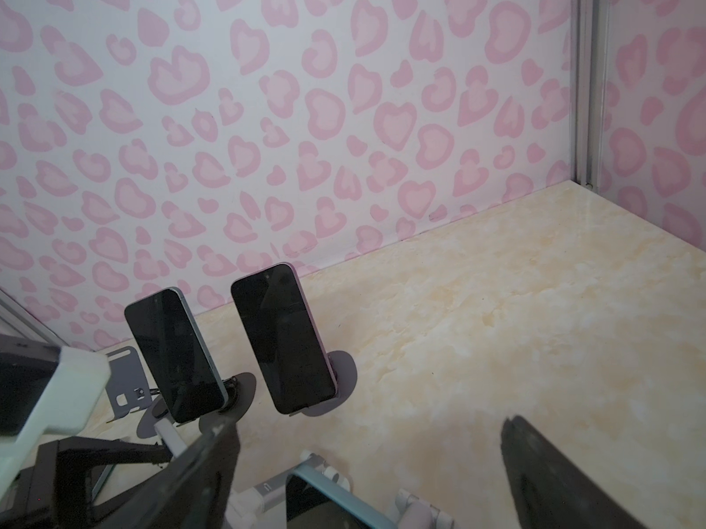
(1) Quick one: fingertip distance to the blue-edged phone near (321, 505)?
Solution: approx. 3.0 inches
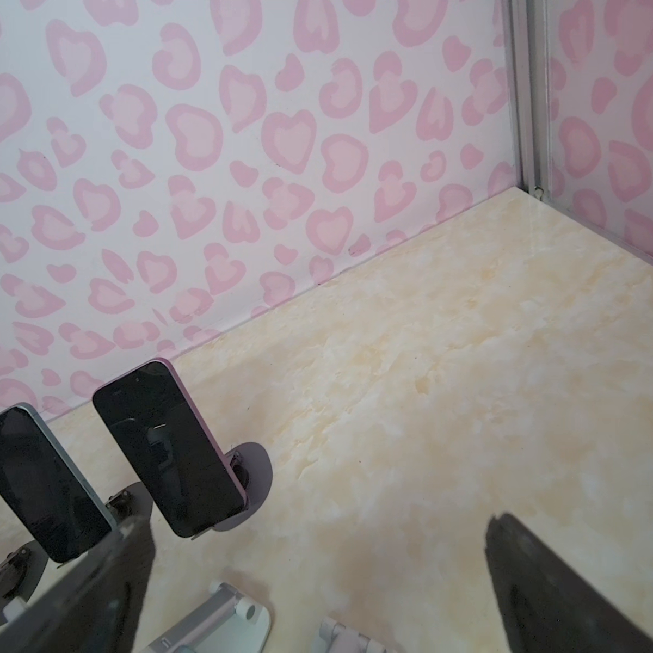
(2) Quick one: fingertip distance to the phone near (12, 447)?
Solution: approx. 14.3 inches
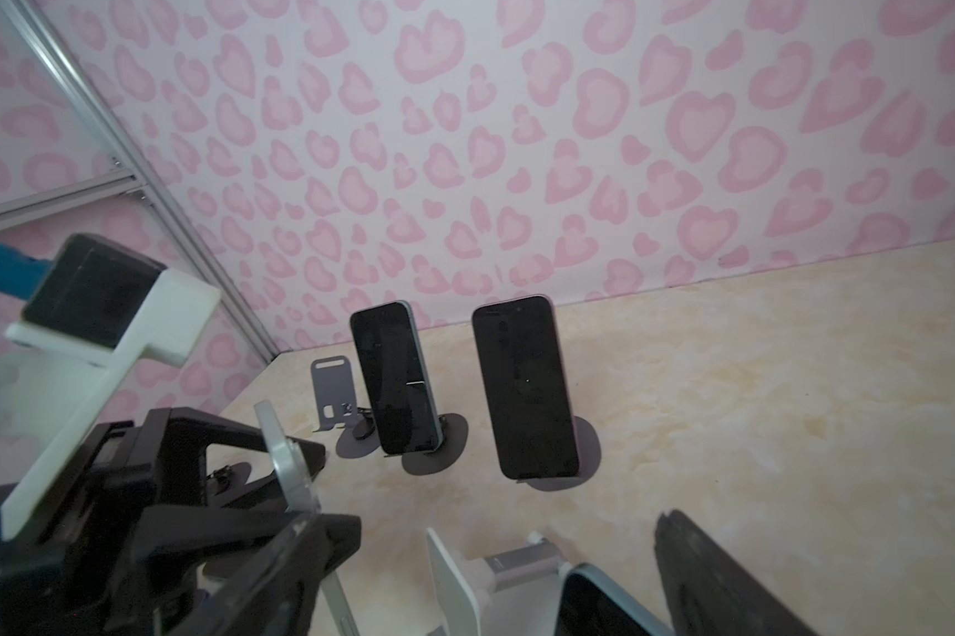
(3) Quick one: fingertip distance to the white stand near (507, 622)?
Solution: approx. 9.2 inches
